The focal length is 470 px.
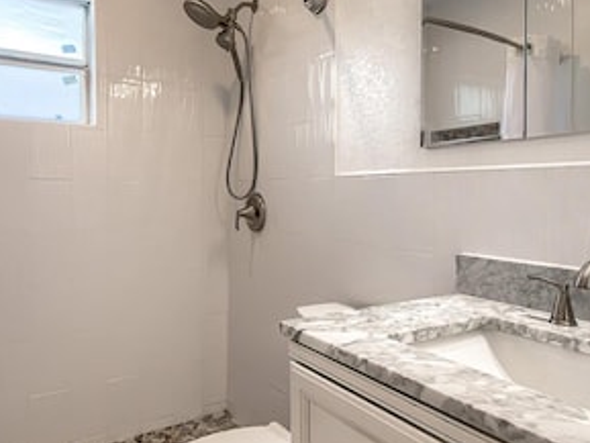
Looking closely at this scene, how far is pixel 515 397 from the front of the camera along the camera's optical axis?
60 cm

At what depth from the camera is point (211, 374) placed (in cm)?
235

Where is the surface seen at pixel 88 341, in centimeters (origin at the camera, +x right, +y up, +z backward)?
(-87, -49, -202)

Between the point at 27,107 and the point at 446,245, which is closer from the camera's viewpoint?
the point at 446,245

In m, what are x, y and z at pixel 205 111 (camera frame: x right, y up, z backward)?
(-0.44, 0.55, -2.22)

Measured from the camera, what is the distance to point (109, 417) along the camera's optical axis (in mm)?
2097

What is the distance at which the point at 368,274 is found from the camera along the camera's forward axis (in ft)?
4.91

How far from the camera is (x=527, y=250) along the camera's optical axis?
1055 millimetres

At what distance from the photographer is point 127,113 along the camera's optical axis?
2.01m

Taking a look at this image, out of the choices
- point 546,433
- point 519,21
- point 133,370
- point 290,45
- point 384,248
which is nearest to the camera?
point 546,433

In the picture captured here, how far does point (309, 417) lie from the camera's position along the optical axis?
2.96 feet

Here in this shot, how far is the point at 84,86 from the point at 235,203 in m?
0.86

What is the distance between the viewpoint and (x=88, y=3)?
6.31ft

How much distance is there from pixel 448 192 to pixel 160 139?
4.56 feet

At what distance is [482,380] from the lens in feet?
2.14

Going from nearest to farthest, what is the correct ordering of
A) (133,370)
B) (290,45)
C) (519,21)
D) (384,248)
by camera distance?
(519,21)
(384,248)
(290,45)
(133,370)

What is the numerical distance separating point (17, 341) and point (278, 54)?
155 centimetres

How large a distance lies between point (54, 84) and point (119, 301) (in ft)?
3.22

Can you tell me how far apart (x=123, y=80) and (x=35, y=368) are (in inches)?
48.5

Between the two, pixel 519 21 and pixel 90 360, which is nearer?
pixel 519 21

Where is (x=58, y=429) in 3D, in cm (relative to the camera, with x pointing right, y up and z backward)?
(-96, -83, -198)

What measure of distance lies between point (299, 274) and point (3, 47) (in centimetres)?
151
